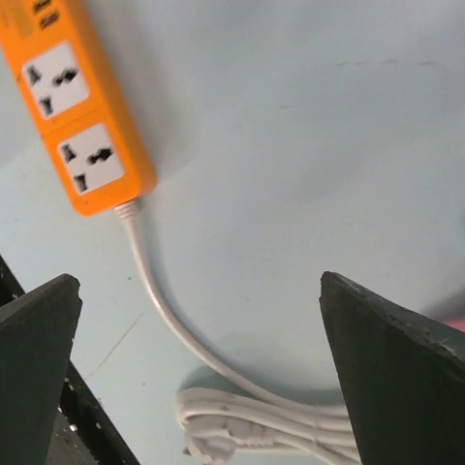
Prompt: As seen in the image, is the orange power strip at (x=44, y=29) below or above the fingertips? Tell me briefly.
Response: The orange power strip at (x=44, y=29) appears above the fingertips in the image.

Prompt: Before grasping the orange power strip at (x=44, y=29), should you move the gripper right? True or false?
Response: false

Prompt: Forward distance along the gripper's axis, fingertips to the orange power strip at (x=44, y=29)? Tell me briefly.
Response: 16.0cm from the fingertips.

